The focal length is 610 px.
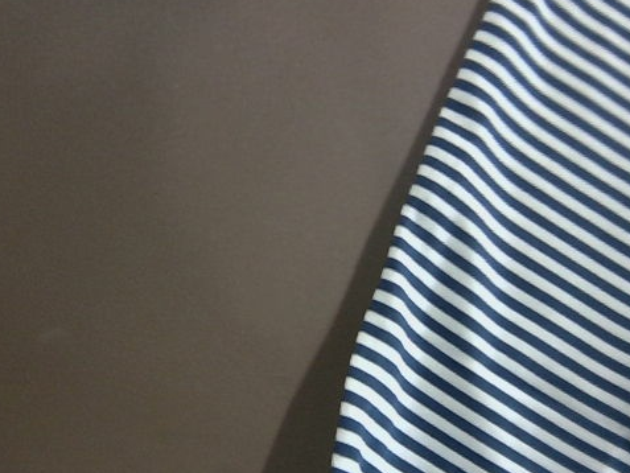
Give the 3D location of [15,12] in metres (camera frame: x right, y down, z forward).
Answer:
(-0.087, -0.065, 0.179)

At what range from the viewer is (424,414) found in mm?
174

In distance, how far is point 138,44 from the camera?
0.591ft

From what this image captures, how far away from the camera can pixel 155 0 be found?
7.18 inches

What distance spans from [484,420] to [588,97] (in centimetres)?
10.1

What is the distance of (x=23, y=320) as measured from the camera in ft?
0.549

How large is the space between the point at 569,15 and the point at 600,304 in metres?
0.088

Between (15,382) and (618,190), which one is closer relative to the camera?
(15,382)

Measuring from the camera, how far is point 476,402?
0.175m

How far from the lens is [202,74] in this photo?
0.181 metres

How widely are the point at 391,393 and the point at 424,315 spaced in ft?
0.079

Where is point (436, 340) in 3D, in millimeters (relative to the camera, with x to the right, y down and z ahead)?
(35, 30, 177)

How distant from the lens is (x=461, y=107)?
0.185m

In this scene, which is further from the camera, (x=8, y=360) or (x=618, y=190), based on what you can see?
(x=618, y=190)

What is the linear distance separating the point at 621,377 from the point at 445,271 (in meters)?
0.060

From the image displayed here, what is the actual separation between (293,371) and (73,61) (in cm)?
11.0

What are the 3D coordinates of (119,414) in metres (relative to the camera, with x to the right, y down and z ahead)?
(-0.054, 0.049, 0.166)

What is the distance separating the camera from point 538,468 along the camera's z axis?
0.574ft

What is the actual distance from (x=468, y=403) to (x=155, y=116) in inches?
4.79

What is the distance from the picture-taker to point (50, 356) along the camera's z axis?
16.7 cm
